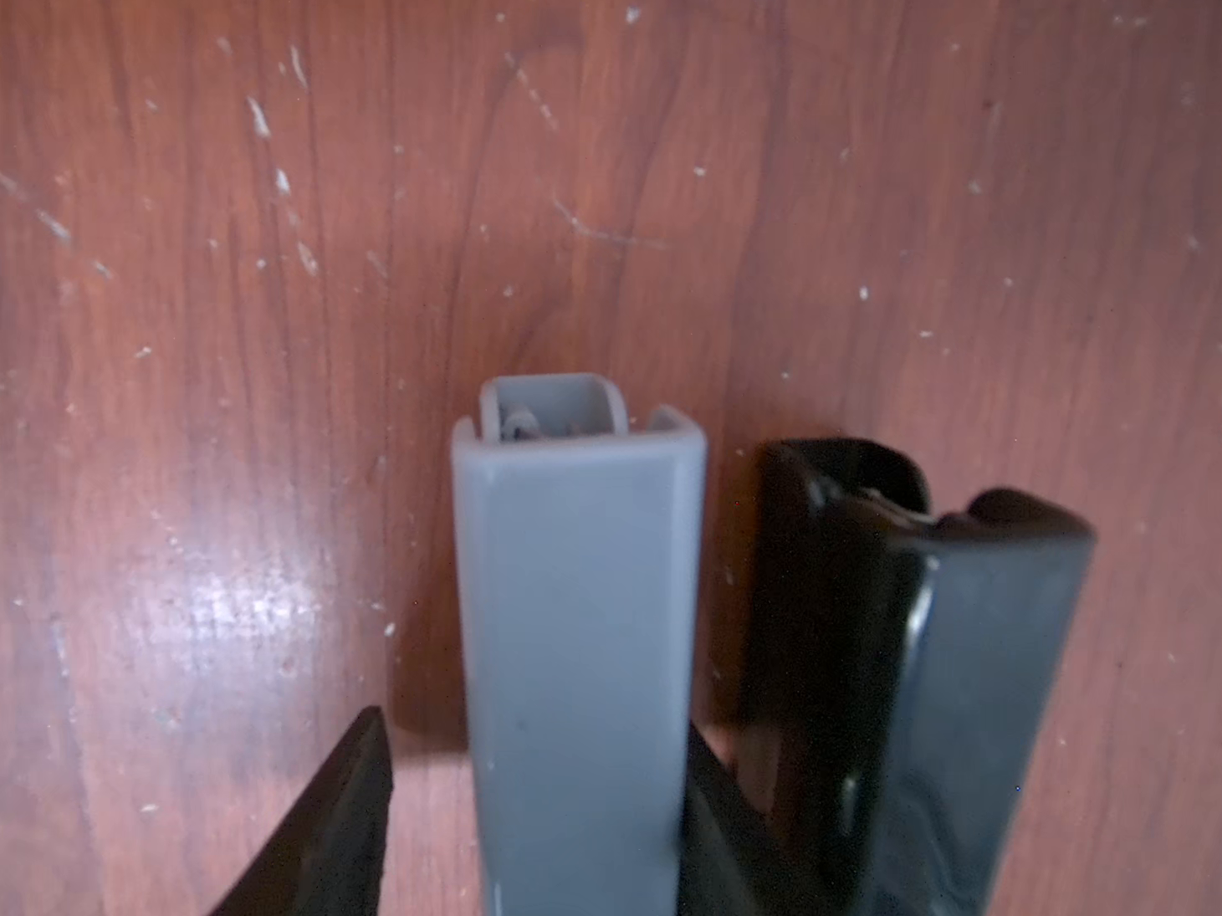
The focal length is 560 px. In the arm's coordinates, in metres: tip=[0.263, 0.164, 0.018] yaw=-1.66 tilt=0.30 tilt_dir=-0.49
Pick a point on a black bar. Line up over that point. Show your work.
Black bar: pixel (964, 667)
Spot straight below the gripper: (527, 705)
Gap right in the picture ≈ 0.048 m
Gap up in the picture ≈ 0.028 m
Picture right, in the arm's axes = (cos(yaw), sin(yaw)) = (cos(-1.66), sin(-1.66)) = (-0.089, -0.996)
Picture up, in the arm's axes = (-sin(yaw), cos(yaw)) = (0.996, -0.089)
Move = gap right × picture right + gap up × picture up = 0.048 × (-0.089, -0.996) + 0.028 × (0.996, -0.089) = (0.024, -0.050) m
Goal = tip + move = (0.263, 0.164) + (0.024, -0.050) = (0.287, 0.114) m
Length of the move = √(0.024² + (-0.050)²) = 0.055 m
Already lined up (within 0.02 m)? 0.055 ≥ 0.02, so no
